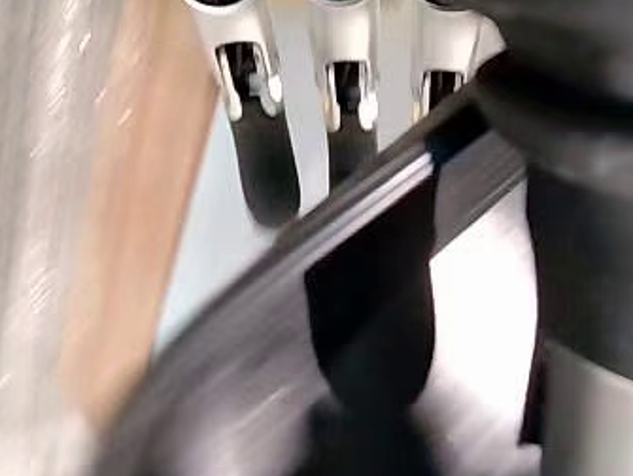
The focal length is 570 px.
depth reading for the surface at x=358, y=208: 8 cm
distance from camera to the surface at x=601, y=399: 6 cm
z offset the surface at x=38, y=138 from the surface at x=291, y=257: 52 cm
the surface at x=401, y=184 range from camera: 8 cm
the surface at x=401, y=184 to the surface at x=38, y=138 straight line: 60 cm
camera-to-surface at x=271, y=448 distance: 12 cm
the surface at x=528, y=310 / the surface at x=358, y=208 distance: 6 cm
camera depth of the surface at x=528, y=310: 12 cm
